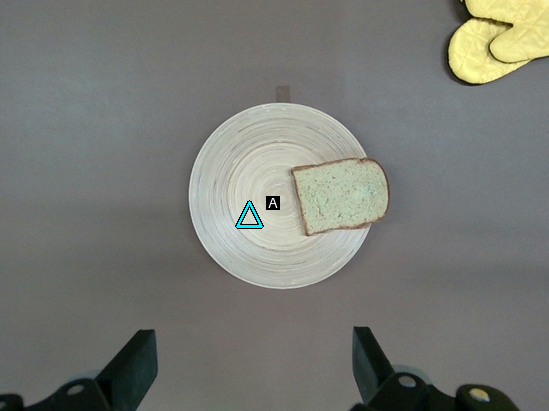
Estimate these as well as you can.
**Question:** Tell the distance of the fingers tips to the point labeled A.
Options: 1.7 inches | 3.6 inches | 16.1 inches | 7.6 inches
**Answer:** 16.1 inches

